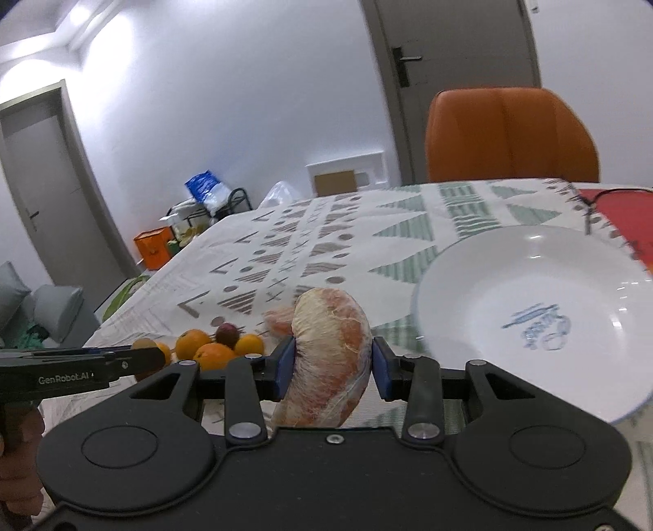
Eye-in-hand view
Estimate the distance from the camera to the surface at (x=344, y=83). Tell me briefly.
That's 142.7cm.

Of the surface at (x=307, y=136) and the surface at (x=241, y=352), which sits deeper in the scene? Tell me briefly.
the surface at (x=307, y=136)

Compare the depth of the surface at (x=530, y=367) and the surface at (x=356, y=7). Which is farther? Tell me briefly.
The surface at (x=356, y=7) is more distant.

